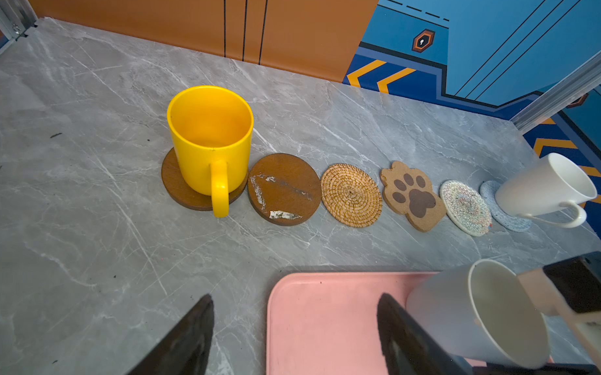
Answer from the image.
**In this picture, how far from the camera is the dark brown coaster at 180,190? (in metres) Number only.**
0.272

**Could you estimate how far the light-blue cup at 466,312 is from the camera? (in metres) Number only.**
0.203

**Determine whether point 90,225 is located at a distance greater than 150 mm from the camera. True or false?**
True

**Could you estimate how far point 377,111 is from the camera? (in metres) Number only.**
0.490

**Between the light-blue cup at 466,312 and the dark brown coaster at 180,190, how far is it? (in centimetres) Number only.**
32.3

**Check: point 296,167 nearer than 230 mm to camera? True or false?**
False

